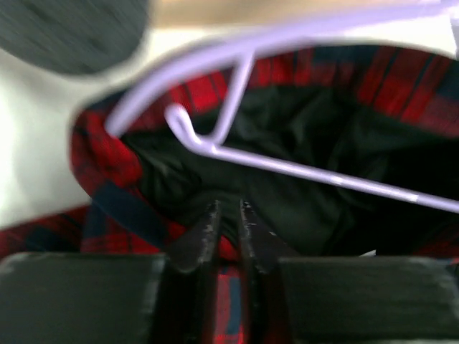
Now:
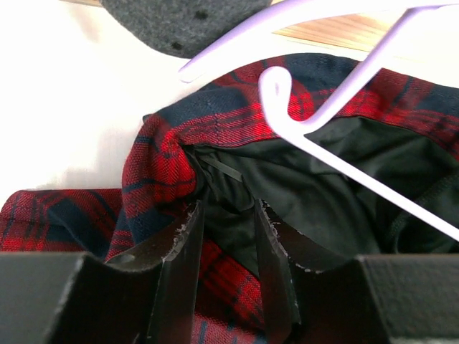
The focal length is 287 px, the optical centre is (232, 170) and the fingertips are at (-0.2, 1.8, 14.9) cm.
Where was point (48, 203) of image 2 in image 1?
[23, 235]
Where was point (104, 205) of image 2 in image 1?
[73, 222]
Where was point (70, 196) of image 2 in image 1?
[42, 224]
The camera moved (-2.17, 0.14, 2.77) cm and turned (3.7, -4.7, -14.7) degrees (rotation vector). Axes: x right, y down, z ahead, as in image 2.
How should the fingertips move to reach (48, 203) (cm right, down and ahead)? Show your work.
Same point in image 1: (23, 235)
Lens distortion: small
With the camera's turn undone = (23, 235) rotated by (-3.7, 4.7, 14.7) degrees = (44, 200)
Shift in x = 44 - 48 = -4 px, too small to triangulate
Depth by eye ≈ 14.6 cm
Right of the camera = (x - centre x) × depth / focal length = (48 - 232) × 14.6 / 287 = -9.4 cm
Down from the camera = (y - centre y) × depth / focal length = (203 - 170) × 14.6 / 287 = 1.7 cm
Offset = (right, down, depth) - fingertips = (-9.4, 1.7, 14.6) - (-0.2, 1.8, 14.9) = (-9.2, -0.1, -0.3) cm
Between the fingers? no
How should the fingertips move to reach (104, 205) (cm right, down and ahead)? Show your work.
Same point in image 1: (73, 222)
Lens distortion: small, but the parallax is too slight for a reliable depth
Depth by eye ≈ 15.9 cm
Right of the camera = (x - centre x) × depth / focal length = (104 - 232) × 15.9 / 287 = -7.1 cm
Down from the camera = (y - centre y) × depth / focal length = (205 - 170) × 15.9 / 287 = 1.9 cm
Offset = (right, down, depth) - fingertips = (-7.1, 1.9, 15.9) - (-0.2, 1.8, 14.9) = (-6.9, 0.1, 1.0) cm
Between the fingers? no
